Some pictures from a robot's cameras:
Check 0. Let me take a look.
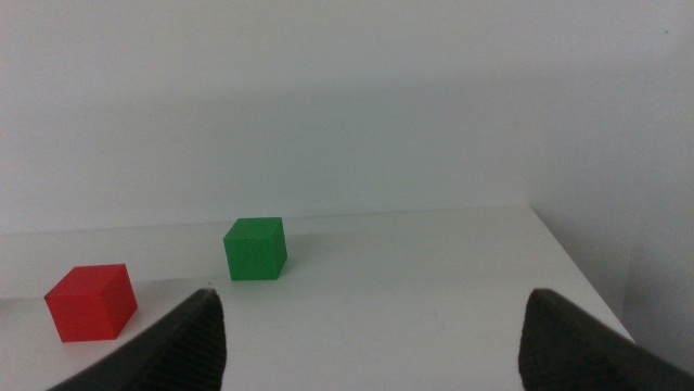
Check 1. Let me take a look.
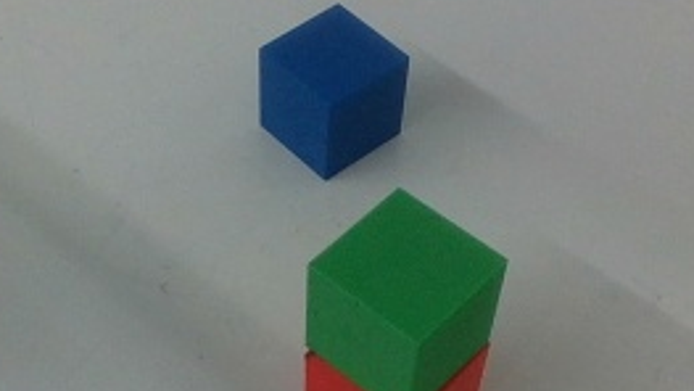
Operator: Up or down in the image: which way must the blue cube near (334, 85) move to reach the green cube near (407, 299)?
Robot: down
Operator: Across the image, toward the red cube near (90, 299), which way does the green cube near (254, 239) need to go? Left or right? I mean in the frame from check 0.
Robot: left
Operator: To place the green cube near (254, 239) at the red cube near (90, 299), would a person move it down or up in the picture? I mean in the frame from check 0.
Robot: down
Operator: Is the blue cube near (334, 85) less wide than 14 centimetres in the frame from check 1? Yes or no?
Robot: yes
